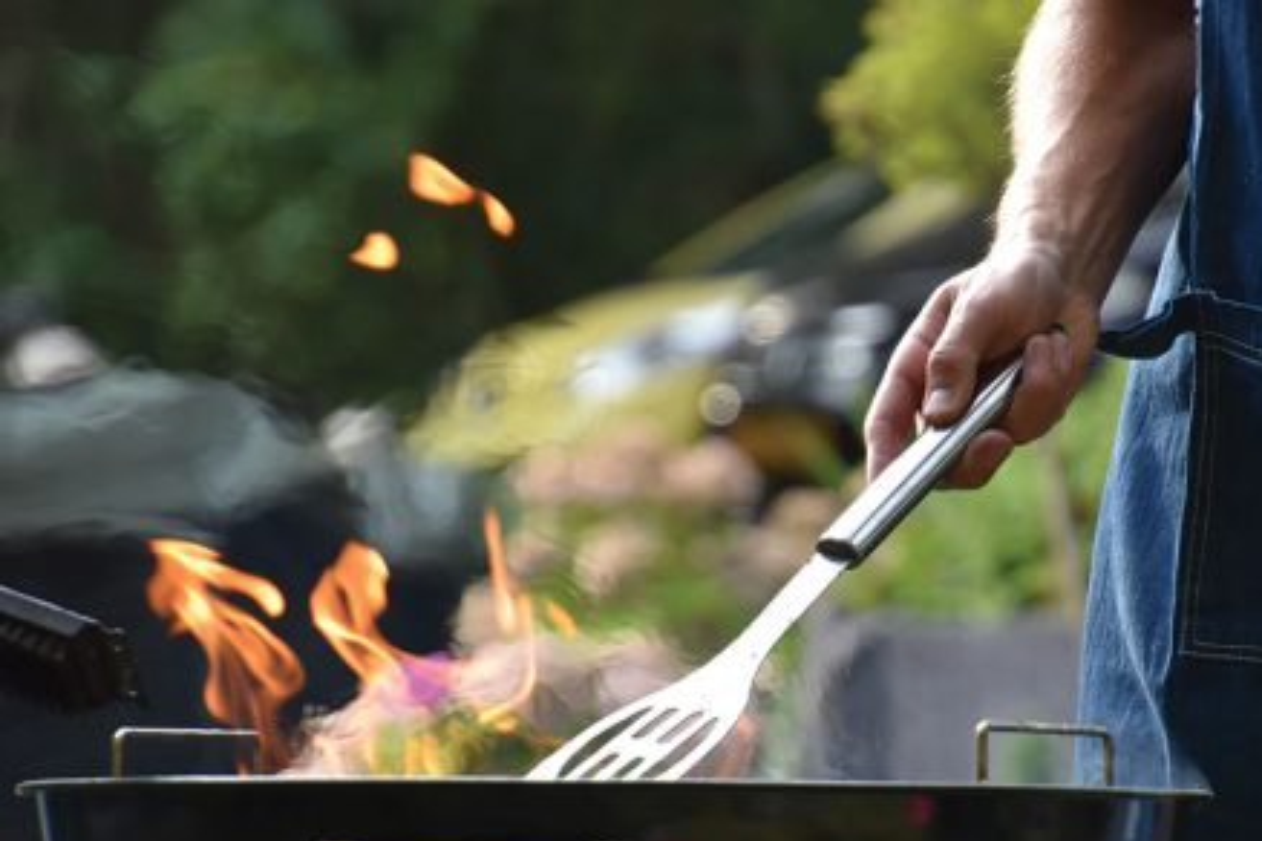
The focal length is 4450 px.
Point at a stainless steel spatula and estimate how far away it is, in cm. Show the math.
Position in the image: (730, 672)
Edges: (528, 776), (1018, 378)
Apparent size = sqrt((1018 - 528)**2 + (776 - 378)**2) = 631 px
Actual size ~ 31.9 cm
Depth = focal length * actual size / apparent size = 4450 * 31.9 / 631 = 225.0 cm
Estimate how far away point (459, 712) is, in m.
2.624
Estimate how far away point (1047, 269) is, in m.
2.406
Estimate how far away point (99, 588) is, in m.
3.168
